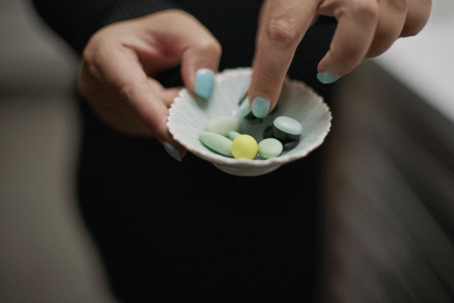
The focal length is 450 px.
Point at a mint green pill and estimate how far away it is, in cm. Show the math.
Position in the image: (223, 125)
Edges: (206, 126), (241, 124)
Apparent size = √((241 - 206)² + (126 - 124)²) = 35 px
True size ≈ 2.0 cm
Depth = focal length · true size / apparent size = 450 · 2.0 / 35 = 25.7 cm
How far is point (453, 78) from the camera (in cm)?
26.9
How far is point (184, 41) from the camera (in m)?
0.271
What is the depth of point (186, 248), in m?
0.337
